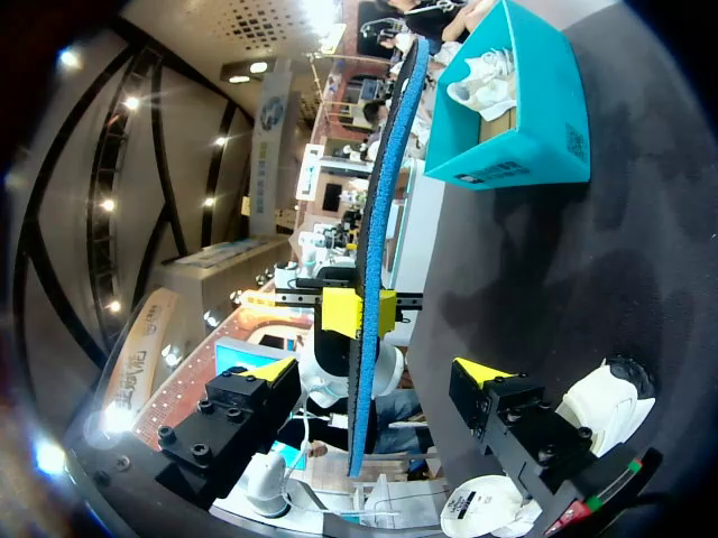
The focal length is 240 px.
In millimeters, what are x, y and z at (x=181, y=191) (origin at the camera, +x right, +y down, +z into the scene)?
(-4793, -2088, 4077)

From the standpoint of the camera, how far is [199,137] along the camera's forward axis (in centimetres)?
397.5

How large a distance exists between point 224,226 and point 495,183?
300.01 inches

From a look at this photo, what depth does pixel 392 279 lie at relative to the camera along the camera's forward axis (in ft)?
4.45

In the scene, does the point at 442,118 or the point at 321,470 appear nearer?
the point at 442,118

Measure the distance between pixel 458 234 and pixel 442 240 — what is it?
10.8 centimetres

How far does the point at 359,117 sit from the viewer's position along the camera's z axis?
17.604 feet

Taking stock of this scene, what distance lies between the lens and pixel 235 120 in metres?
4.85

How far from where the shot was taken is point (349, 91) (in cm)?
487.8

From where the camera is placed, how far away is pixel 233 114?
471.1 centimetres

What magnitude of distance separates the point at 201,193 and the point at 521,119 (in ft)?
22.91

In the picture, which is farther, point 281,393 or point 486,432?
point 281,393

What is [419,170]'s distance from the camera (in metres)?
1.19

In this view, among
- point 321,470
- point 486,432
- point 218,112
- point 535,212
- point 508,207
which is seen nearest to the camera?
point 486,432

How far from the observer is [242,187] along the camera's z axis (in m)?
6.28

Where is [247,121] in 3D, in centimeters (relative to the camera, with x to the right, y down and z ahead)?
(-390.3, -470.2, 528.5)

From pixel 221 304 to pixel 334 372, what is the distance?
5.76 m

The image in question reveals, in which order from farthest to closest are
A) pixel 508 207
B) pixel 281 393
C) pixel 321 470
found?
pixel 321 470, pixel 508 207, pixel 281 393

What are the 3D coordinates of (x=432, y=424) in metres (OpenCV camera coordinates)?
(0.159, 0.414, 0.550)

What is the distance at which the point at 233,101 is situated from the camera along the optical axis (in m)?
4.47

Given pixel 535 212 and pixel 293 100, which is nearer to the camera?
pixel 535 212

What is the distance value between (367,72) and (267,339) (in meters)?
6.84

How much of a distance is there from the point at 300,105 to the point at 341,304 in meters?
7.30
